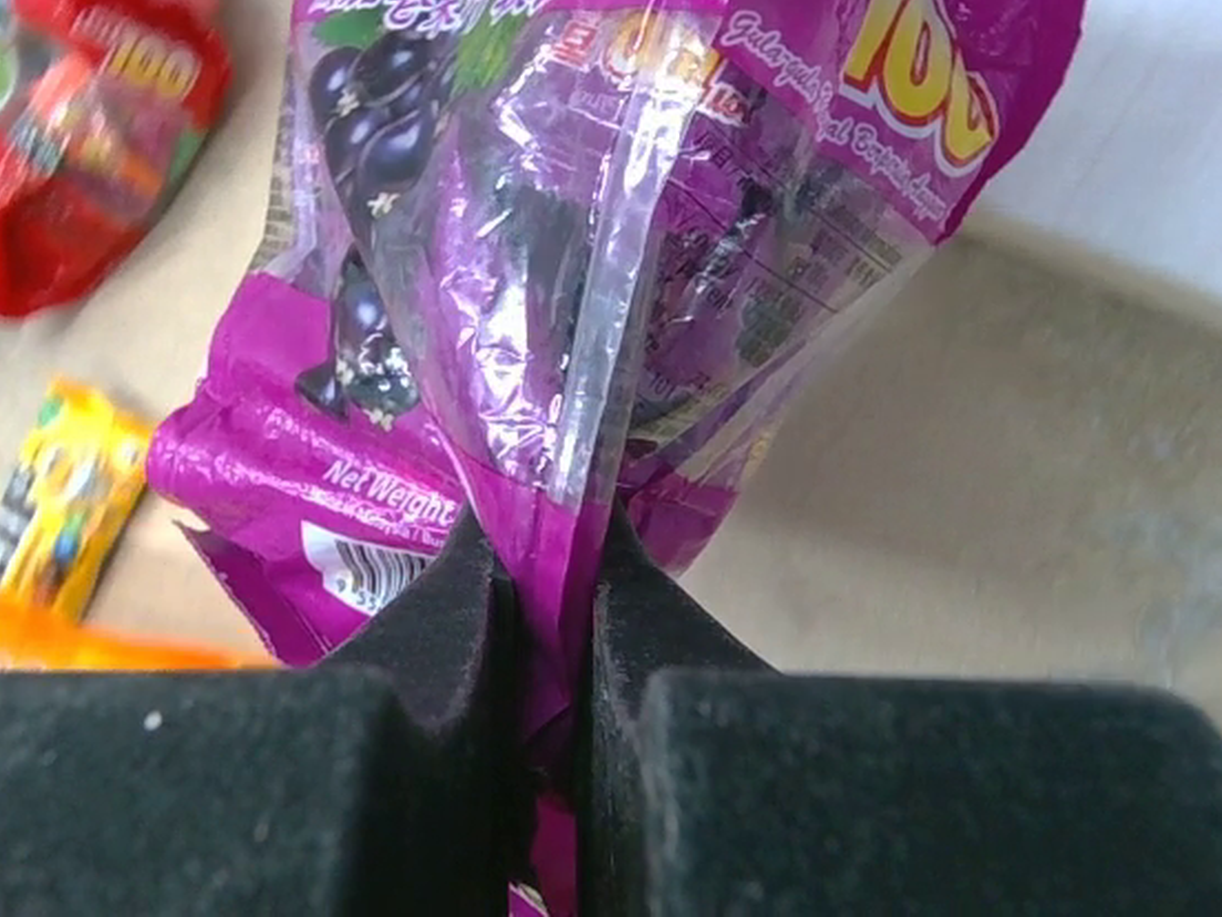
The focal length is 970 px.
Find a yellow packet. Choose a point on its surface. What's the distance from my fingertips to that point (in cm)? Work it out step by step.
Where the fingertips would meet: at (545, 500), depth ≈ 15.0 cm
Yellow packet: at (78, 479), depth ≈ 36.3 cm
Forward = object depth − fingertip depth = 36.3 − 15.0 = 21.3 cm
Right of the fingertips ≈ -18.0 cm
Down from the fingertips ≈ 1.4 cm
Straight-line distance = √(forward² + right² + down²) = √(21.3² + (-18.0)² + 1.4²) = 27.9 cm
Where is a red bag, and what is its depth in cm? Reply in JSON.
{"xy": [78, 69], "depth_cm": 36.7}
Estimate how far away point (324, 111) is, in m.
0.141
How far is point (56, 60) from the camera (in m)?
0.370
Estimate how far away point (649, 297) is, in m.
0.095
